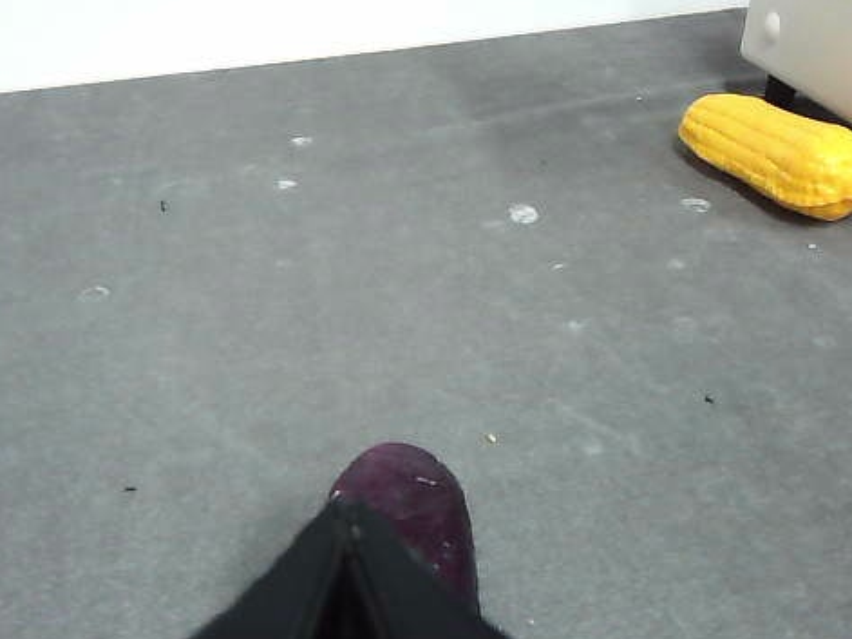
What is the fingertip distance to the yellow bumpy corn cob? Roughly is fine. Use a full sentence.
Distance from the claw tips to the yellow bumpy corn cob is estimated at 37 centimeters.
